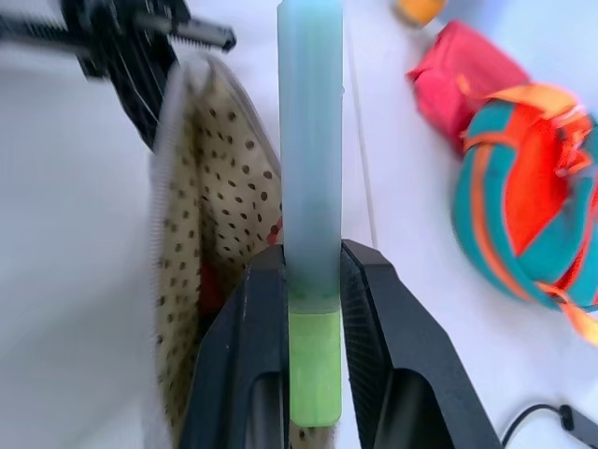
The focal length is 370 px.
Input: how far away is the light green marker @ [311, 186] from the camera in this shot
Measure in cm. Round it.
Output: About 9 cm
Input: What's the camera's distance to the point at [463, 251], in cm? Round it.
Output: About 37 cm
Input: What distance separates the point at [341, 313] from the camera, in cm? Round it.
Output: About 10 cm
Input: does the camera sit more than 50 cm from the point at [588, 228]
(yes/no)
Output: No
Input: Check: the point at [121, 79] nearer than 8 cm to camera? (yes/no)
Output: No
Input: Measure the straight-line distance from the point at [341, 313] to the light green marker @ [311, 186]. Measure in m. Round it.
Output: About 0.03 m
